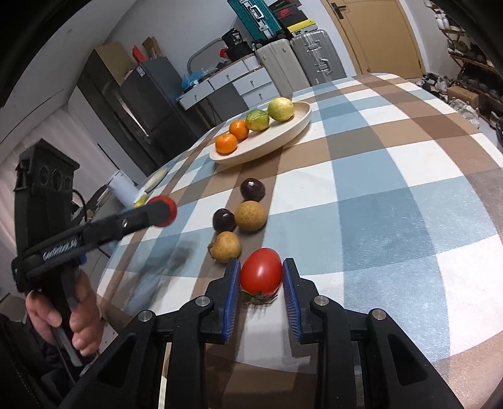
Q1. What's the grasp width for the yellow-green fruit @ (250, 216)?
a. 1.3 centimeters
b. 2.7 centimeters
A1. b

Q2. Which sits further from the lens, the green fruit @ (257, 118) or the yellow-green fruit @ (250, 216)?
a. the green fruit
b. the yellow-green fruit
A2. a

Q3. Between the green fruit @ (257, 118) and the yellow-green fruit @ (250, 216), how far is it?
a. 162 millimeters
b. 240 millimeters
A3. b

